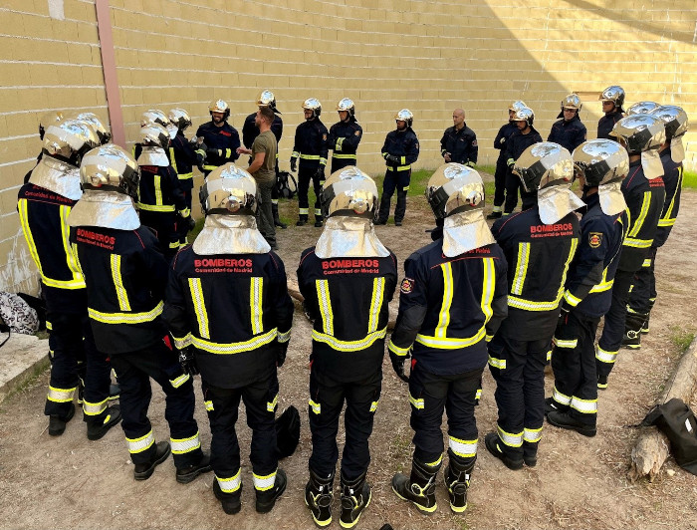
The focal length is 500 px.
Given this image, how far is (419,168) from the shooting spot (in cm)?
1501

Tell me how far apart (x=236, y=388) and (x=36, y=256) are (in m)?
1.99

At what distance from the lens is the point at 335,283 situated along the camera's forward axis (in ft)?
9.30

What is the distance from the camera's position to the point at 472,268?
296 cm

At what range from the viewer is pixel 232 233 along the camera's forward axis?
2846 mm

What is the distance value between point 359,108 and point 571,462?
36.7 ft

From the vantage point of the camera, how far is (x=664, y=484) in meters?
3.54

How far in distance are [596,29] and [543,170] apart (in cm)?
1432

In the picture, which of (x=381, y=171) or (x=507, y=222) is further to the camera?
(x=381, y=171)

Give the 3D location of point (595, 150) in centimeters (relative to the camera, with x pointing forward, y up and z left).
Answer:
(387, 89, -193)

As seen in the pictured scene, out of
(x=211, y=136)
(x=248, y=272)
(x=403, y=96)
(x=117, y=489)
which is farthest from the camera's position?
(x=403, y=96)

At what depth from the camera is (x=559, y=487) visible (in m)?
3.52

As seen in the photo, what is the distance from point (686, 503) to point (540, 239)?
6.77 feet

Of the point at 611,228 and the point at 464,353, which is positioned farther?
the point at 611,228

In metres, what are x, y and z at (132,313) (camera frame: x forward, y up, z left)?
(3.24, -0.32, 1.41)

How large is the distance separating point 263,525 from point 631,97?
16434 millimetres

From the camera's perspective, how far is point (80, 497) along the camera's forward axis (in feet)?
11.0

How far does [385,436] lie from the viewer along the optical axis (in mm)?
4016

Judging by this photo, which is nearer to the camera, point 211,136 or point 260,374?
point 260,374

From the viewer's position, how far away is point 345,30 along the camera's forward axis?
12.5 m

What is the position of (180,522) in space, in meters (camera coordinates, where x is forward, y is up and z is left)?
(3.16, -1.64, 1.07)

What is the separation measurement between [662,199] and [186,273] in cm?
438

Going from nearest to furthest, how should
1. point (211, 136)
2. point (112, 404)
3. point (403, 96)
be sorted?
point (112, 404) → point (211, 136) → point (403, 96)
